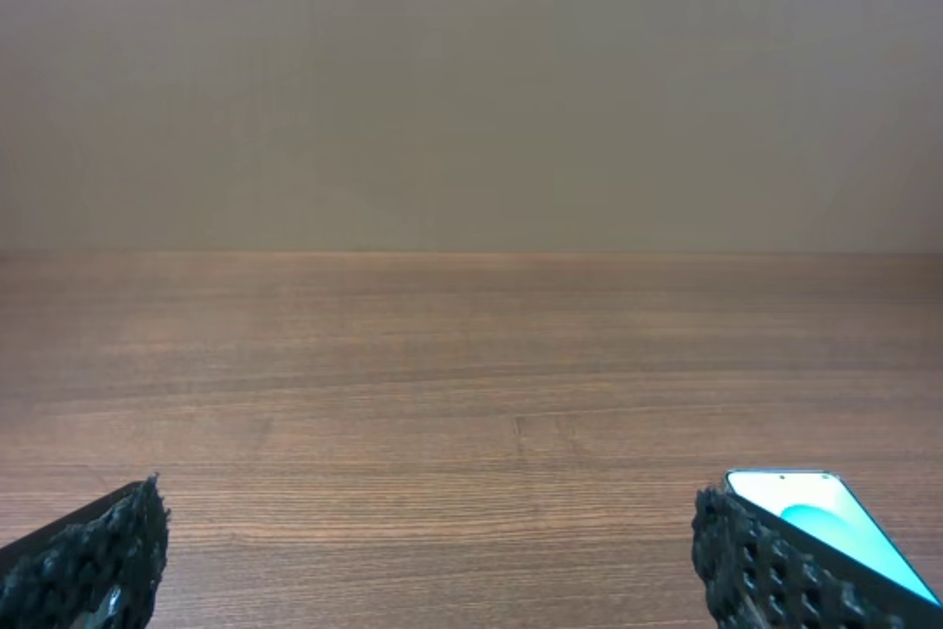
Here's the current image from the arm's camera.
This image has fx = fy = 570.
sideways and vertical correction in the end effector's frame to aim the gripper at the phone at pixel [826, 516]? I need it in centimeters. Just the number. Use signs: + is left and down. (-21.0, 16.1)
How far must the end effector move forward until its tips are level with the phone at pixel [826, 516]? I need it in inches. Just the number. 6.2
